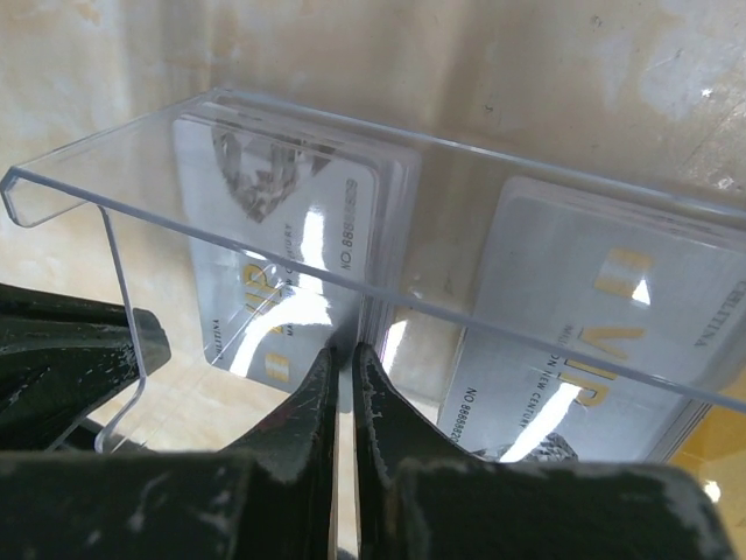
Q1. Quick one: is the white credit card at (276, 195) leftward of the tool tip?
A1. Yes.

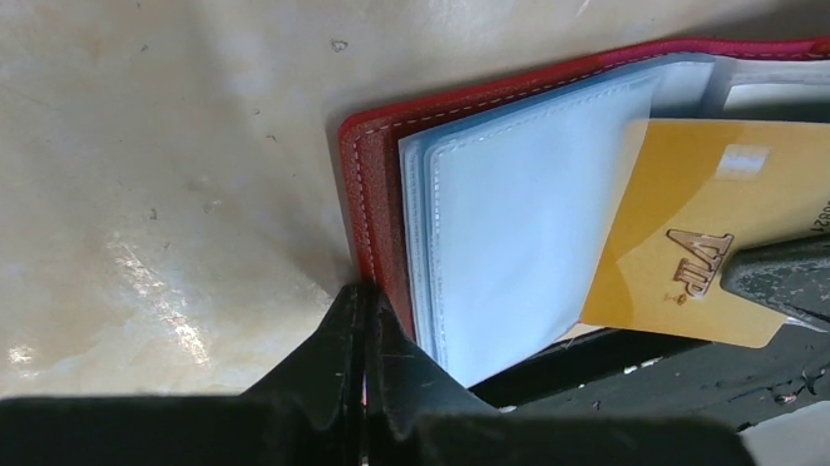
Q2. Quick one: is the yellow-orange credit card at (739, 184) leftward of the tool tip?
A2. No.

